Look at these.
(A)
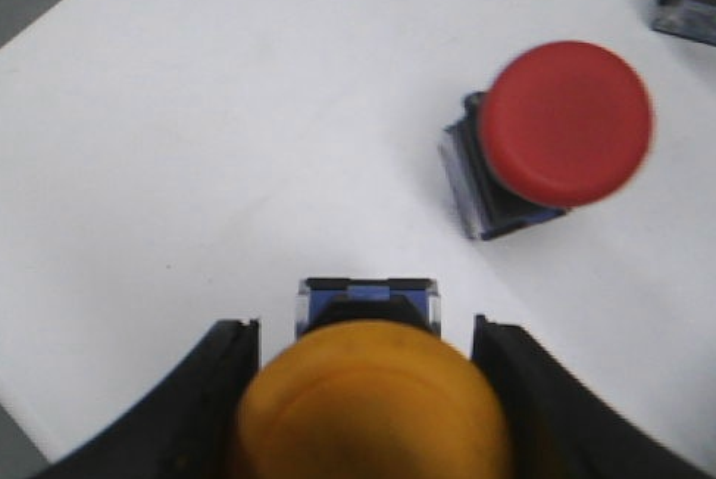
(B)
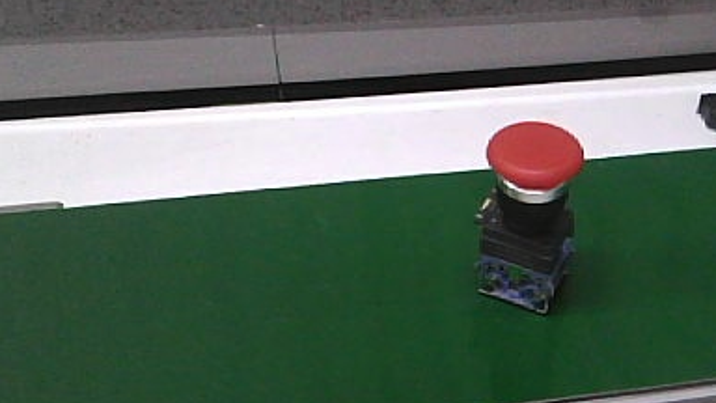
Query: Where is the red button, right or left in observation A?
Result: right
